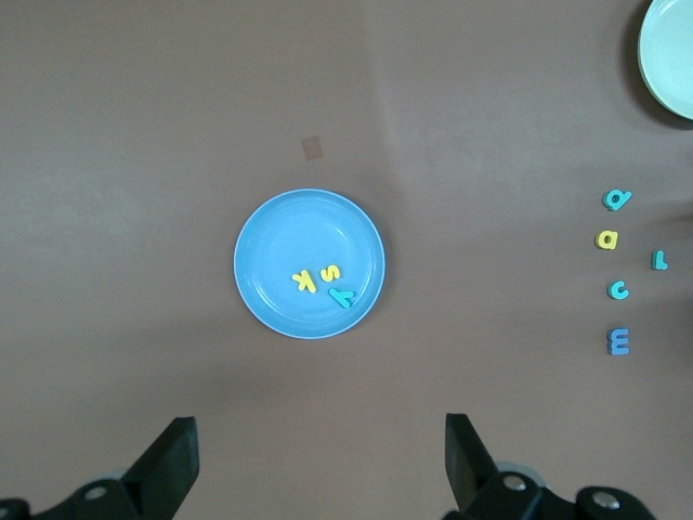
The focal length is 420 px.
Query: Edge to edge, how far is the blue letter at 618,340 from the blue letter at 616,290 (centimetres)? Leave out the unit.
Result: 4
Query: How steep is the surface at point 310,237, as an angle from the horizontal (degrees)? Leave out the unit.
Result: 1
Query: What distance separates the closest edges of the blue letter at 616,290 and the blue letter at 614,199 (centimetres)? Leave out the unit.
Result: 9
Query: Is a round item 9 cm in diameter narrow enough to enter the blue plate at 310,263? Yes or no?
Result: yes
